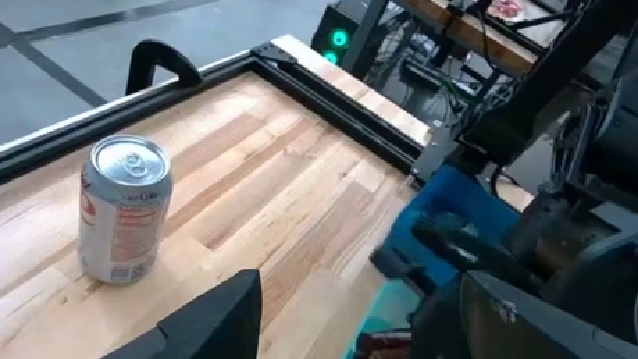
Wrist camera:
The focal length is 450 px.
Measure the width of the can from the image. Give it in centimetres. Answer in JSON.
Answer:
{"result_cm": 6.2}
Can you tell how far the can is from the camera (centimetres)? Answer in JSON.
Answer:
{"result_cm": 32.5}
